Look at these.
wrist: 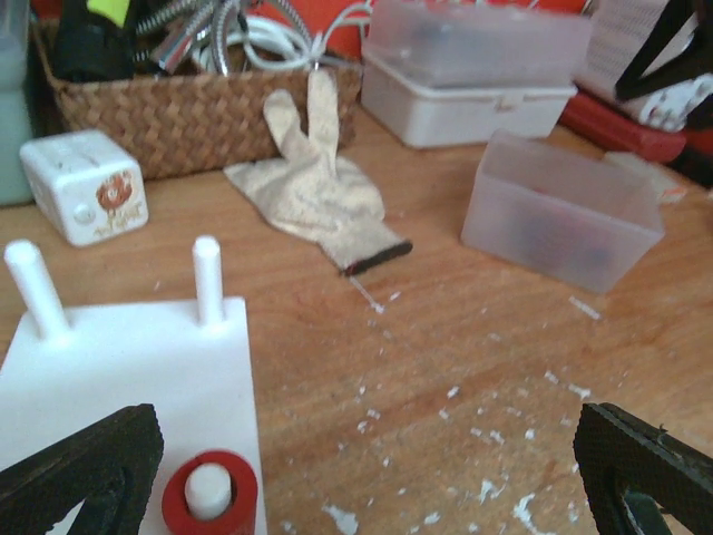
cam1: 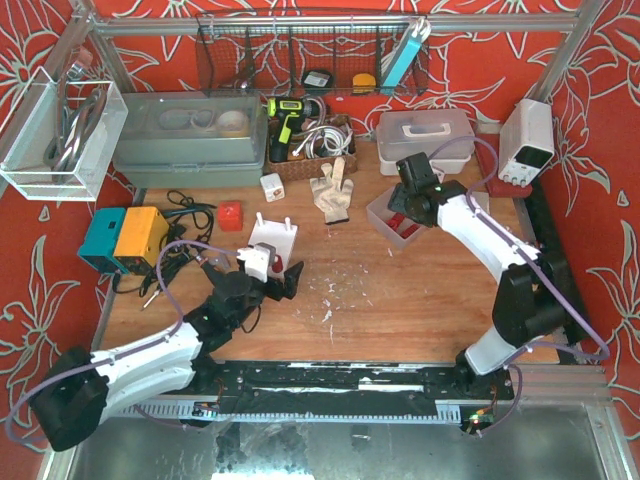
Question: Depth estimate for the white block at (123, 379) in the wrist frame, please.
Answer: 0.220 m

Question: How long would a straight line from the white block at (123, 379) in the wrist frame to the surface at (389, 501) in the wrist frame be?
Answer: 0.147 m

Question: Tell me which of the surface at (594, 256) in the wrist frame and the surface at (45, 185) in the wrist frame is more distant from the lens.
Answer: The surface at (594, 256) in the wrist frame

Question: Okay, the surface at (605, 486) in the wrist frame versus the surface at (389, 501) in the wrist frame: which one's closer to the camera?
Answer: The surface at (605, 486) in the wrist frame

